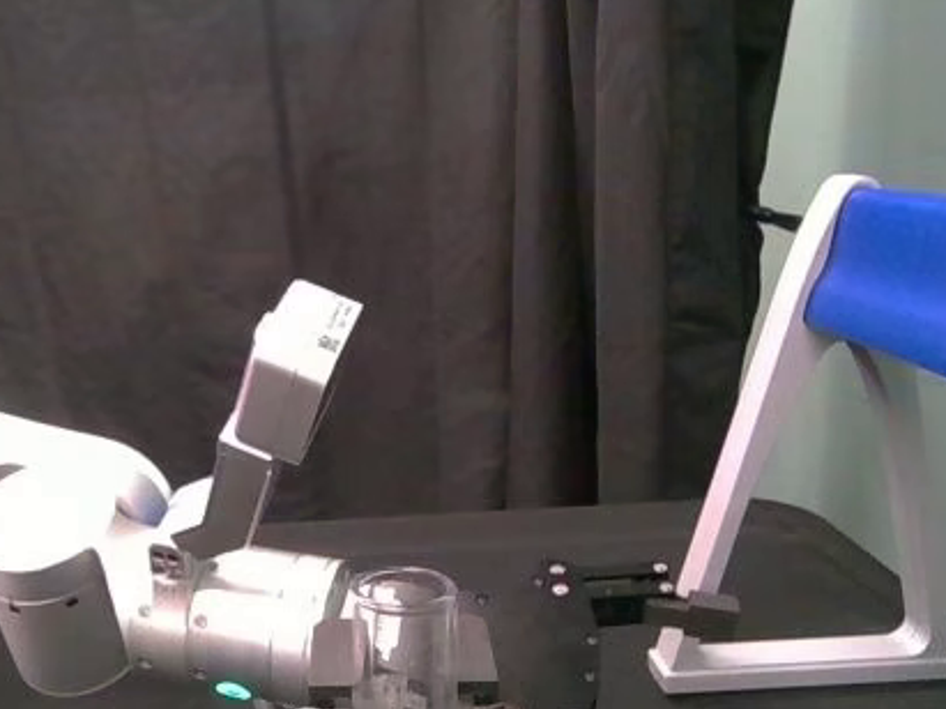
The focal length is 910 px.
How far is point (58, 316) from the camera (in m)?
1.24
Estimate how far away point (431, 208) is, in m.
1.14
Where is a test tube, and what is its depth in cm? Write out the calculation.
Pixel: (406, 698)
Endpoints: (352, 699), (456, 697)
Size in pixels = sqrt((456 - 352)^2 + (699 - 697)^2) = 104 px
Physical size: about 1.7 cm
Depth = focal length * physical size / size in pixels = 910 * 1.7 / 104 = 14.9 cm
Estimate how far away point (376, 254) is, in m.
1.17
